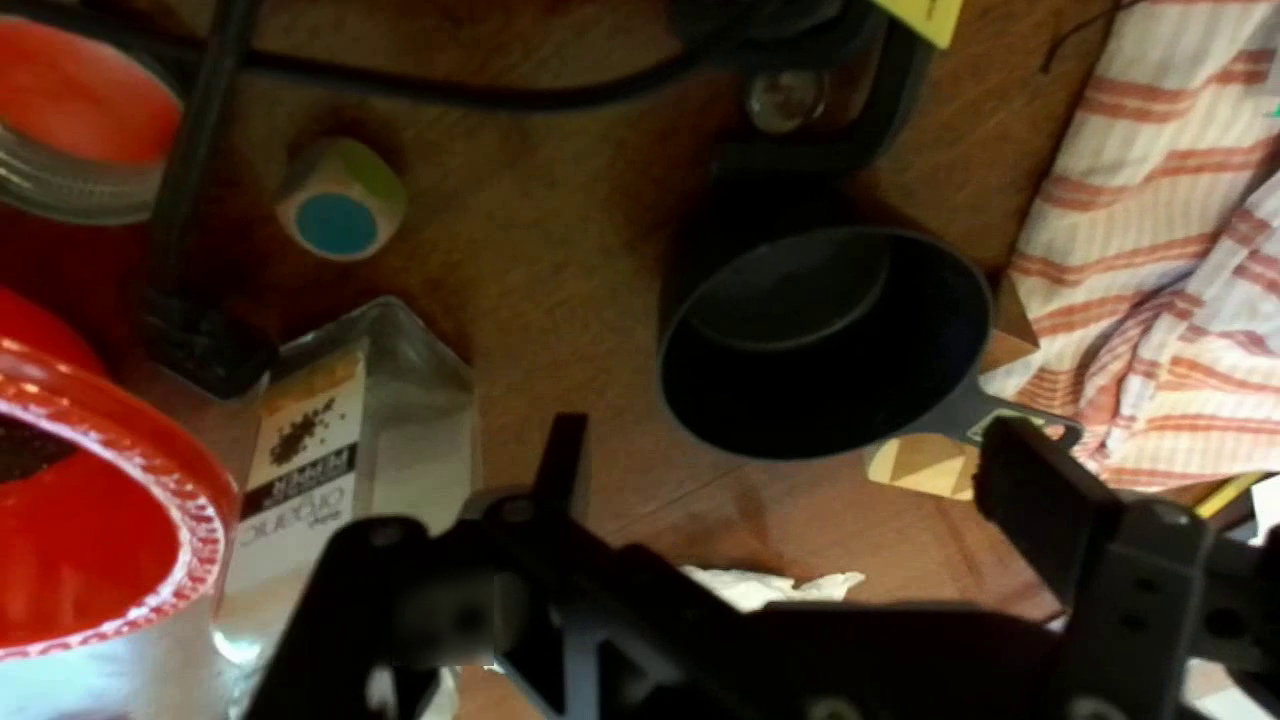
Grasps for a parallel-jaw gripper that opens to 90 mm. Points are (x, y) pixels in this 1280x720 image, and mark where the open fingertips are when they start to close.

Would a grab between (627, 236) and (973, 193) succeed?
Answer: Yes

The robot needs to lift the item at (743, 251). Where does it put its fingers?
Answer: [[620, 369], [718, 326]]

